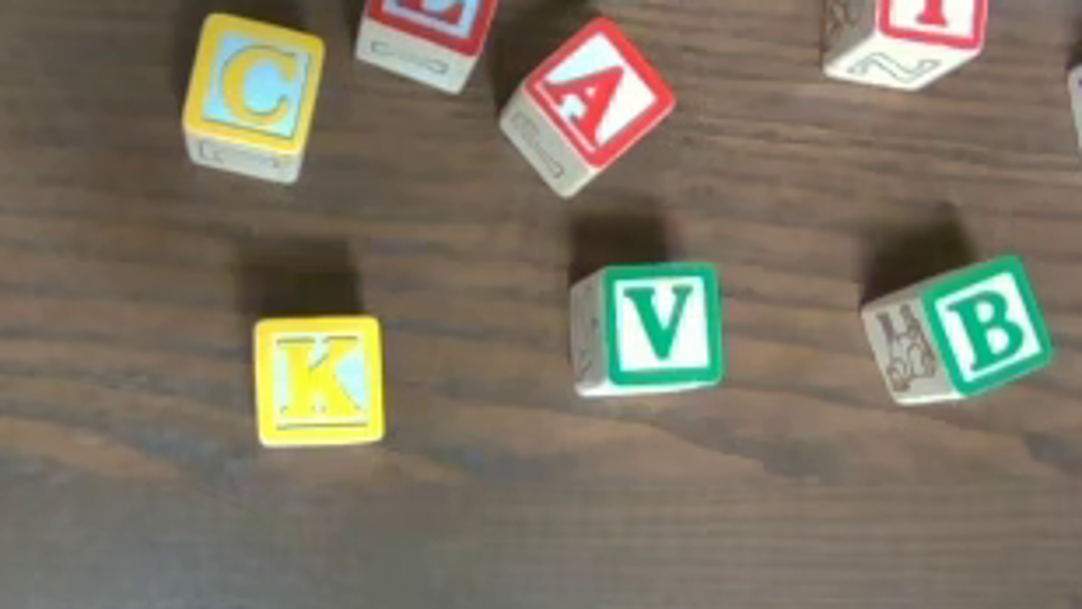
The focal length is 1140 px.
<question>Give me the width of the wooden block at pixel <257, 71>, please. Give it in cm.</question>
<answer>The width of the wooden block at pixel <257, 71> is 3.0 cm.</answer>
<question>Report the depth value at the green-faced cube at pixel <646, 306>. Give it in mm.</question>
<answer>Along the camera's viewing axis, the green-faced cube at pixel <646, 306> is 283 mm out.</answer>
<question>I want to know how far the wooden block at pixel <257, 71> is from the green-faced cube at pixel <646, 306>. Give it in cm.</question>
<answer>Measured point to point, the wooden block at pixel <257, 71> and the green-faced cube at pixel <646, 306> are 11.1 cm apart.</answer>
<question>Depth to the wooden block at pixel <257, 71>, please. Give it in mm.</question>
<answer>The wooden block at pixel <257, 71> sits 274 mm from the camera.</answer>
